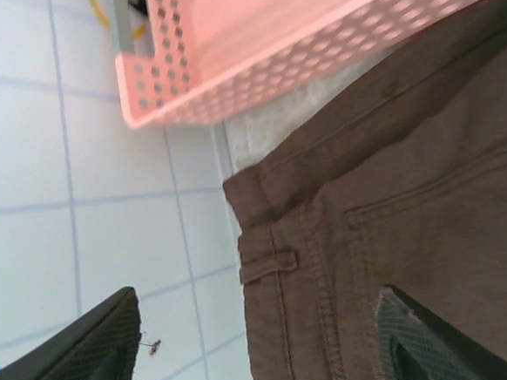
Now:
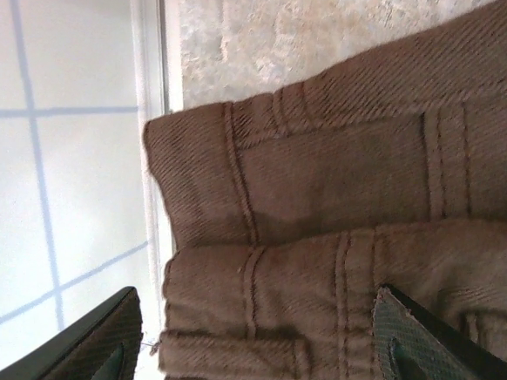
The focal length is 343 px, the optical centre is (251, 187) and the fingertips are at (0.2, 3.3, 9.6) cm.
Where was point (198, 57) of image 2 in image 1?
[240, 153]
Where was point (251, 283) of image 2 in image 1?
[269, 231]
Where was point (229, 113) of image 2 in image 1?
[253, 169]
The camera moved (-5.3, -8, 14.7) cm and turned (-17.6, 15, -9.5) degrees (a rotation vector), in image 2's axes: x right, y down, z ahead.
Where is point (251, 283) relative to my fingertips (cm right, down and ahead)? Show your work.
Same point in image 1: (269, 231)
Lens distortion: small
With the camera's turn undone = (269, 231) rotated by (17.6, -15, 9.5) degrees = (179, 119)
Shift in y = 119 - 283 = -164 px
Pixels from centre = 119 - 187 = -68 px
Depth = (focal length × move down - pixels from centre × move ahead) / shift = (343 × (-8) - (-68) × 14.7) / (-164) = (-2744 - (-999.6)) / (-164) = -1744.4 / (-164) = 10.6 cm
Right of the camera = (x - centre x) × depth / focal length = (251 - 251) × 10.6 / 343 = 0.0 cm
Down from the camera = (y - centre y) × depth / focal length = (283 - 187) × 10.6 / 343 = 3.0 cm
Offset = (right, down, depth) - fingertips = (0.0, 3.0, 10.6) - (0.2, 3.3, 9.6) = (-0.2, -0.3, 1.0) cm
Would closing now pinch that exact spot? maybe
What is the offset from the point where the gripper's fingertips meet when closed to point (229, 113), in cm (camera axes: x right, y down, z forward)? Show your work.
Same point in image 1: (253, 169)
Lens distortion: small
With the camera's turn undone = (253, 169) rotated by (17.6, -15, 9.5) degrees = (171, 48)
Shift in y = 48 - 113 = -65 px
Pixels from centre = 48 - 187 = -139 px
Depth = (focal length × move down - pixels from centre × move ahead) / shift = (343 × (-8) - (-139) × 14.7) / (-65) = (-2744 - (-2043.3)) / (-65) = -700.7 / (-65) = 10.8 cm
Right of the camera = (x - centre x) × depth / focal length = (229 - 251) × 10.8 / 343 = -0.7 cm
Down from the camera = (y - centre y) × depth / focal length = (113 - 187) × 10.8 / 343 = -2.3 cm
Offset = (right, down, depth) - fingertips = (-0.7, -2.3, 10.8) - (0.2, 3.3, 9.6) = (-0.9, -5.6, 1.2) cm
Would closing now pinch that exact spot? no
